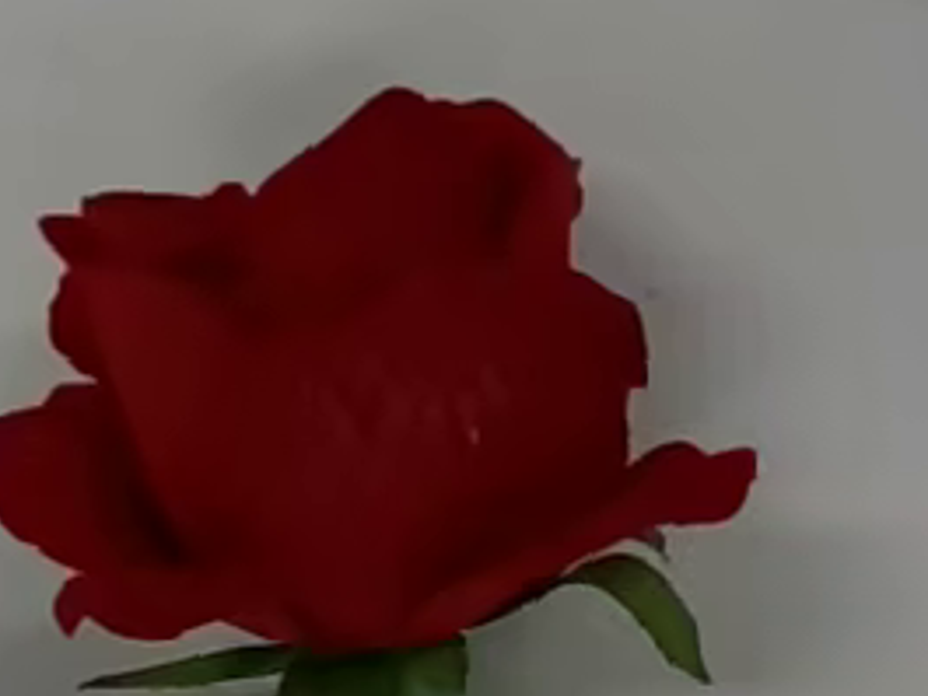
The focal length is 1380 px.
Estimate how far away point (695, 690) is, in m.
0.202
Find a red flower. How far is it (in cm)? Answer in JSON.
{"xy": [407, 375], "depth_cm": 14.8}
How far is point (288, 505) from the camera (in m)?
0.152
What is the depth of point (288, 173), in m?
0.147
